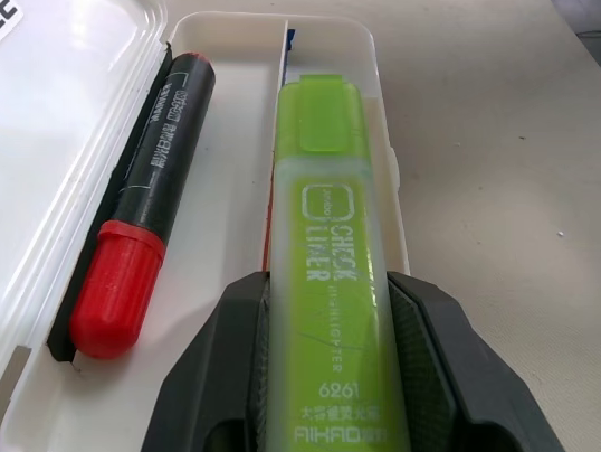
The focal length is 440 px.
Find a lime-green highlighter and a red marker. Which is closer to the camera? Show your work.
Lime-green highlighter: pixel (324, 208), depth ≈ 9.9 cm
Red marker: pixel (146, 208), depth ≈ 11.9 cm
Compare the depths: 9.9 < 11.9
Answer: lime-green highlighter
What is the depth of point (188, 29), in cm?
18.5
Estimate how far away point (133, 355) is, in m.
0.107
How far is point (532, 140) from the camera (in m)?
0.168
